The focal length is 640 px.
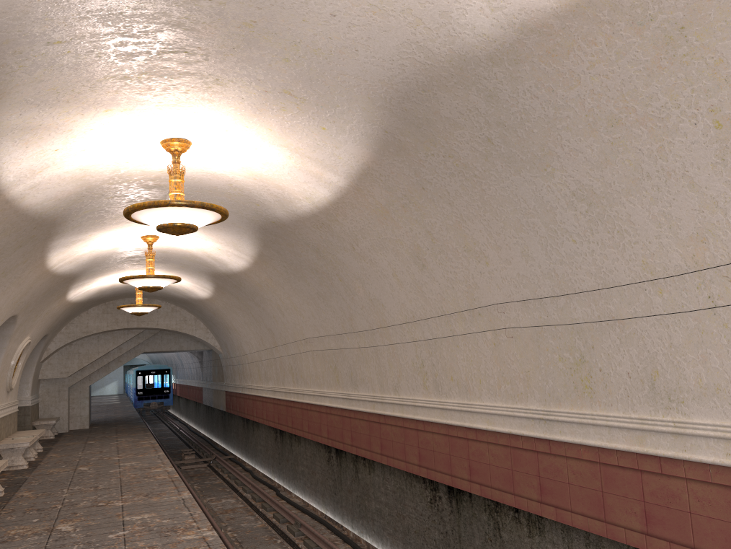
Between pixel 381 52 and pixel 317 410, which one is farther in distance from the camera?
pixel 317 410

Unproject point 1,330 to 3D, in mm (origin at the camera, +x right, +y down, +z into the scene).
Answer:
(-6806, 1037, 11956)

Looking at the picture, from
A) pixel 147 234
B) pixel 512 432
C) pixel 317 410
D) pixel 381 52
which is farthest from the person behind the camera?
pixel 317 410

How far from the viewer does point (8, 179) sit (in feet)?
19.2

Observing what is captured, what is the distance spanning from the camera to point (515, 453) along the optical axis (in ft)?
19.4

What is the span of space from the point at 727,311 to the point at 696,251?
1.28 ft

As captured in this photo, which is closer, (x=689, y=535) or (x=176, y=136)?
(x=689, y=535)

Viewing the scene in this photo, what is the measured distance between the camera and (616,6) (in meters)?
3.23

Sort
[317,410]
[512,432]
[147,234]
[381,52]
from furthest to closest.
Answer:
[317,410] > [147,234] > [512,432] > [381,52]

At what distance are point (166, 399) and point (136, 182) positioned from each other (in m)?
32.1

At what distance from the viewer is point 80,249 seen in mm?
10455

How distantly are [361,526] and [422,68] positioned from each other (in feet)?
25.2

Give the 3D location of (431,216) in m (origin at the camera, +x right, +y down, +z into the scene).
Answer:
(0.62, -0.54, 6.02)

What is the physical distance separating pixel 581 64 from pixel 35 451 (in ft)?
47.3

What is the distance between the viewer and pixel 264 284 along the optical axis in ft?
39.0

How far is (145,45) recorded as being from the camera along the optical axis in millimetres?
4432

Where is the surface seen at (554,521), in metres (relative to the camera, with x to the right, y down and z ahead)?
(1.65, 2.15, 5.56)

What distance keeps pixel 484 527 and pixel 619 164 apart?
425 centimetres

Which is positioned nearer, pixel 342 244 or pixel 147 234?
pixel 342 244

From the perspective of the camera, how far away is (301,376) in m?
12.5

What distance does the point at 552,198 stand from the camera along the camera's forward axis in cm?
463

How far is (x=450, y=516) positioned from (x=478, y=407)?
1.64 m

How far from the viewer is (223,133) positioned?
20.5 ft
